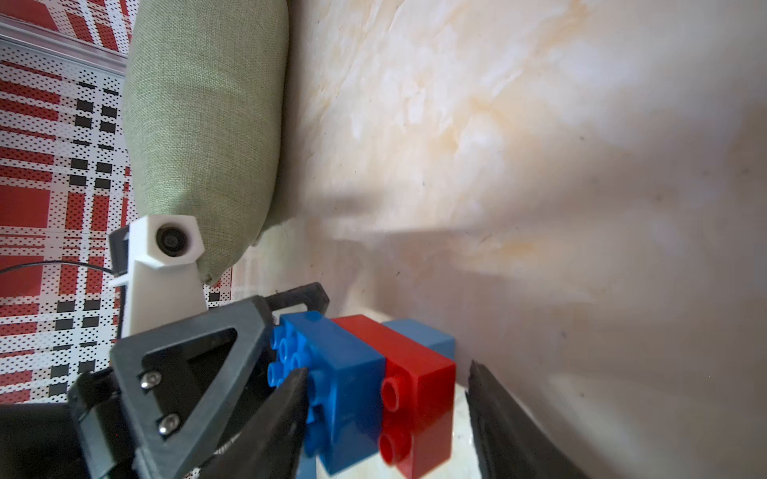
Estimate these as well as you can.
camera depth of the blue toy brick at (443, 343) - 0.120 m
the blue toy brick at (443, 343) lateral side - right
